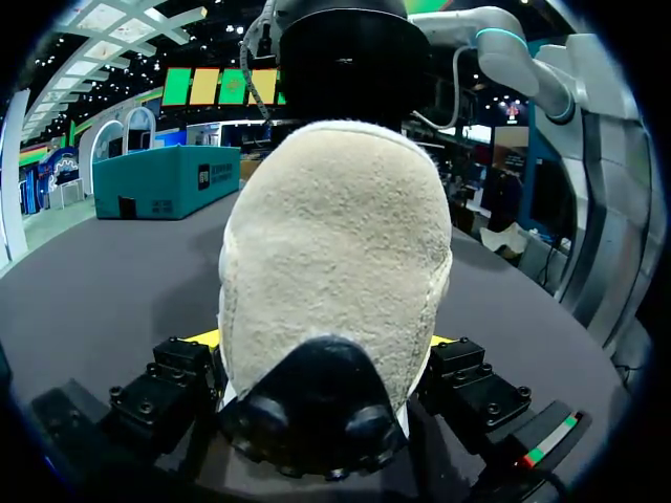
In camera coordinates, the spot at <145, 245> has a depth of 23.6cm.
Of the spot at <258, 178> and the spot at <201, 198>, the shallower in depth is the spot at <258, 178>.
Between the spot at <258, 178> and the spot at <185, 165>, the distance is 38.8cm.
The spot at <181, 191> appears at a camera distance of 33.4cm.
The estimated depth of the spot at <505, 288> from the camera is 22.0cm.
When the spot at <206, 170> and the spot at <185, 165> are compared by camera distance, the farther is the spot at <206, 170>.
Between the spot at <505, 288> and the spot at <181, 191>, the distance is 54.1cm.
